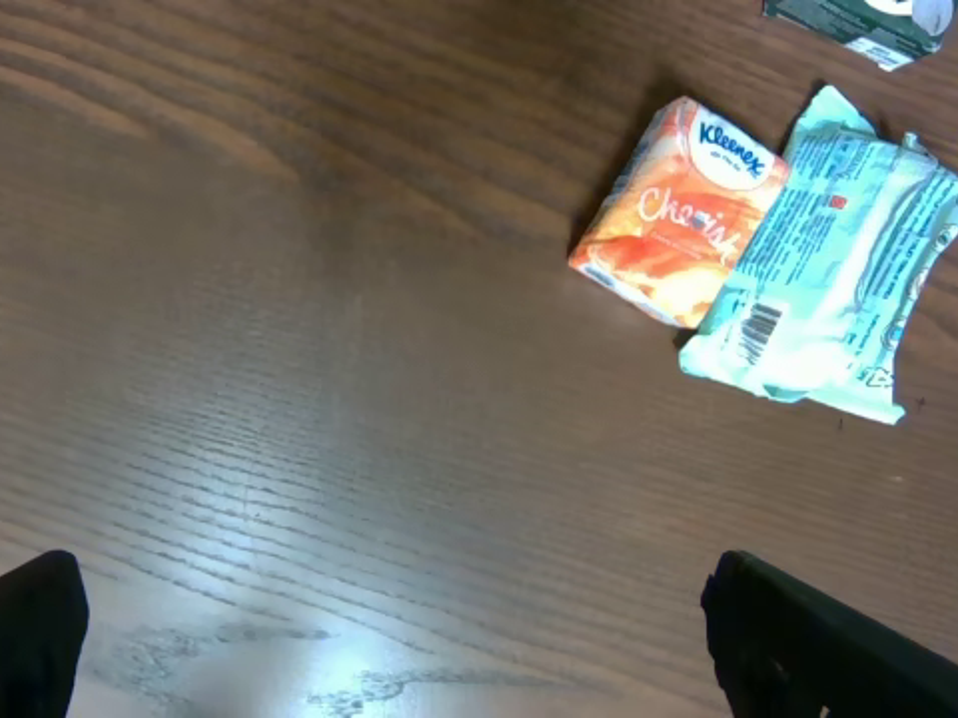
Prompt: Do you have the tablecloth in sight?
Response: No.

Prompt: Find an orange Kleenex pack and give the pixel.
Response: (679, 212)

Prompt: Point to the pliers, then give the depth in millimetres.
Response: No pliers in this image.

